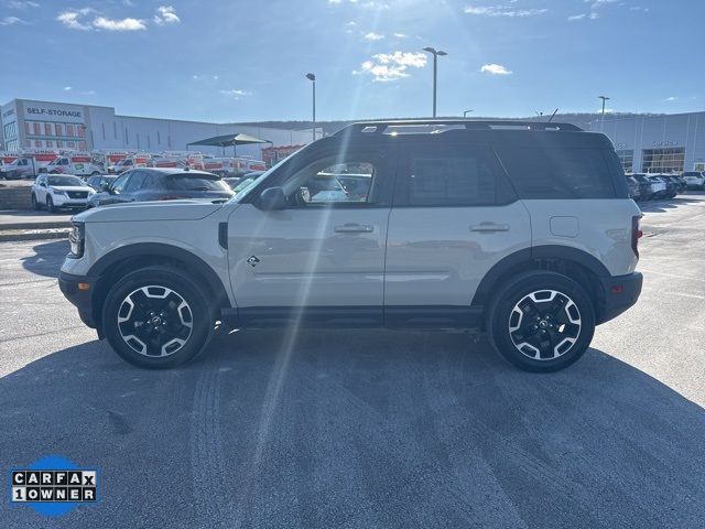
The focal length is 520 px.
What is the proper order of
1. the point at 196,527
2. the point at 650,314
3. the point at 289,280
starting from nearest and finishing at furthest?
the point at 196,527
the point at 289,280
the point at 650,314

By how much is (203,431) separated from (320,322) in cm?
129

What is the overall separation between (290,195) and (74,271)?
189 cm

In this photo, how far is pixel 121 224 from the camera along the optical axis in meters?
4.16

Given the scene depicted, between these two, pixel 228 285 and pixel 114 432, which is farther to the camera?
pixel 228 285

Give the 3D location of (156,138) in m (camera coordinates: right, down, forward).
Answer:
(-26.12, -16.85, 68.81)

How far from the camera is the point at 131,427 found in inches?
131

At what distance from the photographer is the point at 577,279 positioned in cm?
431

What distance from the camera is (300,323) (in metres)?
4.21

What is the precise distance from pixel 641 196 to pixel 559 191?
95.4 feet

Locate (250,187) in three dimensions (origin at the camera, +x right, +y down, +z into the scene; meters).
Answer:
(-0.84, -0.63, 4.26)

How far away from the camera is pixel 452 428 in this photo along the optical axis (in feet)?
10.9

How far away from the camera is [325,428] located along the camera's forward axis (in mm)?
3314

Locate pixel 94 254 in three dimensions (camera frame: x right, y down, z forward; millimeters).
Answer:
(-2098, -85, 4184)

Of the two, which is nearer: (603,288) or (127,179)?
(603,288)

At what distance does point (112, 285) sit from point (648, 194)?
103 feet

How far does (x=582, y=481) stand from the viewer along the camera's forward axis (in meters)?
2.77

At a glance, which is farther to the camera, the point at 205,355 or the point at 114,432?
the point at 205,355

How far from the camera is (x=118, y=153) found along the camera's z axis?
45.0 meters

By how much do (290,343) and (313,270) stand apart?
1.22 m

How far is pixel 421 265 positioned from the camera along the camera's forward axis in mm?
4098

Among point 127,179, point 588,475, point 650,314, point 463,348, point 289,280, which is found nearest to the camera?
point 588,475

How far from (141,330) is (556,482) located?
324 cm
